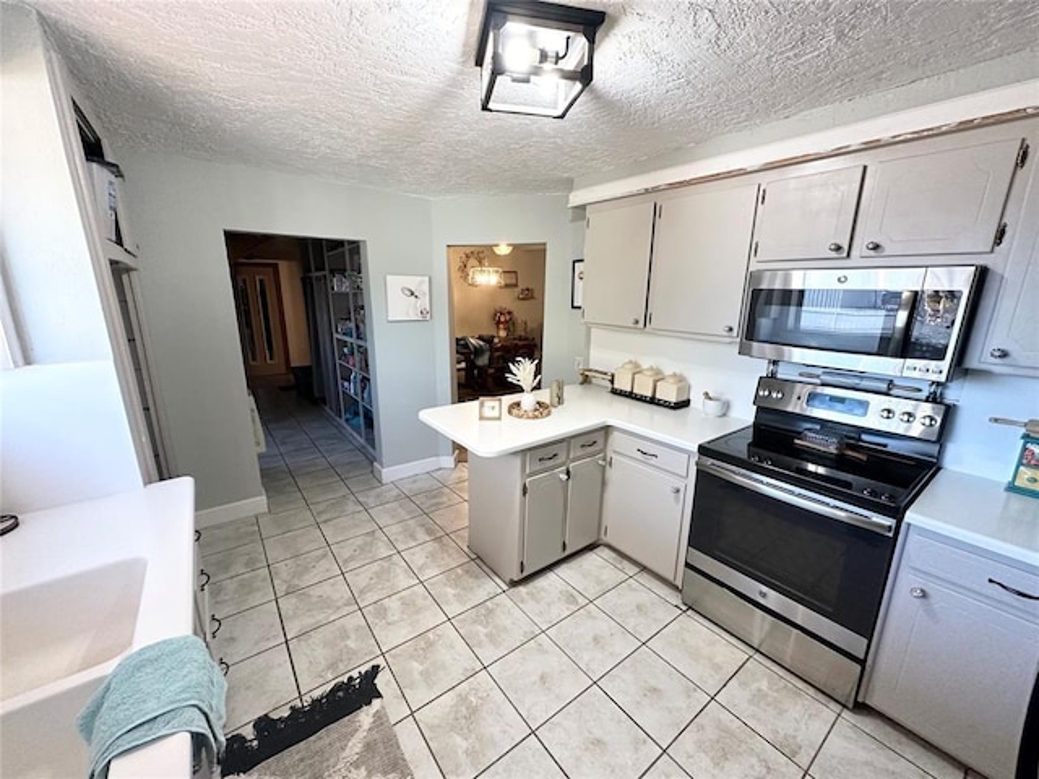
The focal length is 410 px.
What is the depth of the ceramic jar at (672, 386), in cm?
255.7
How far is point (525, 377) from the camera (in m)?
2.453
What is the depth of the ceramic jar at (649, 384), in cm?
266.0
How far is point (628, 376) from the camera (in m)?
2.777
